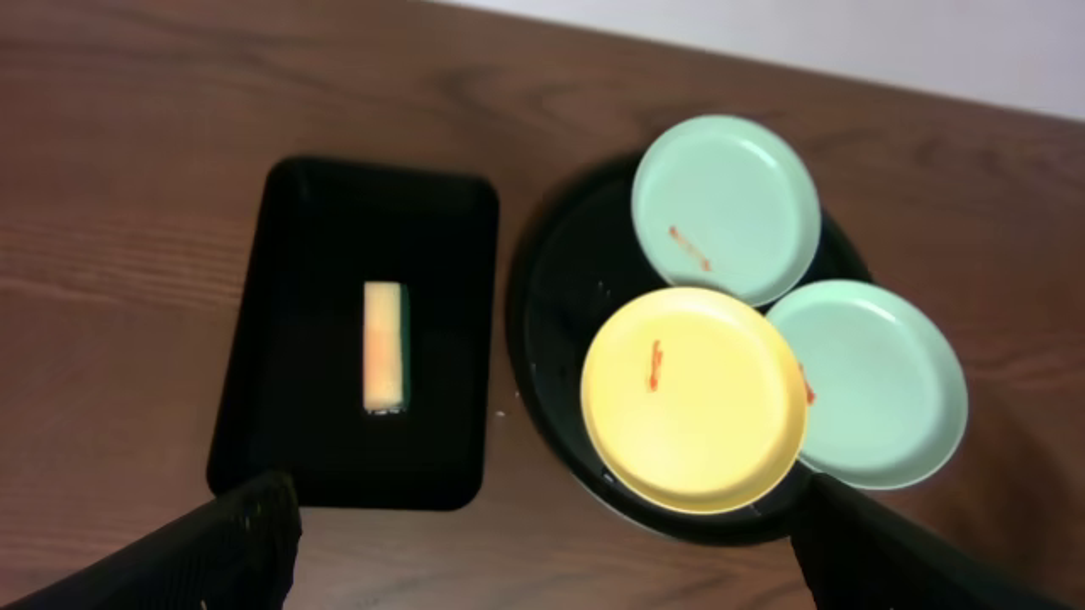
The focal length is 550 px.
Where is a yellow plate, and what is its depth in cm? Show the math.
Position in the image: (690, 382)
Edge pixels: (694, 288), (694, 512)
Apparent size = 512 − 288 = 224 px
Actual size ≈ 18.2 cm
Depth = focal length × actual size / apparent size = 550 × 18.2 / 224 = 44.7 cm
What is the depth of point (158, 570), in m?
0.065
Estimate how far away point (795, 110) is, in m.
0.599
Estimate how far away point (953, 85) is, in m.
0.643
